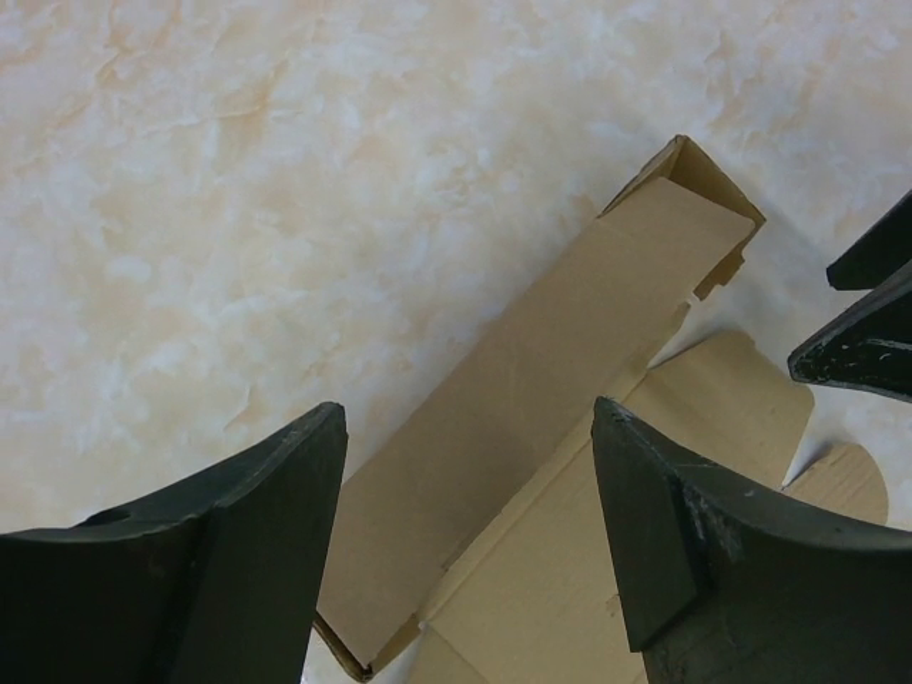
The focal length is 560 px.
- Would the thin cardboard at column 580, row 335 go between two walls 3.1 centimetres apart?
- No.
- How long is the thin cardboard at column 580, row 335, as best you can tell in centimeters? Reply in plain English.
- Approximately 23 centimetres.
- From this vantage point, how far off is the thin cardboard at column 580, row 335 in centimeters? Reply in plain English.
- Depth: 20 centimetres.
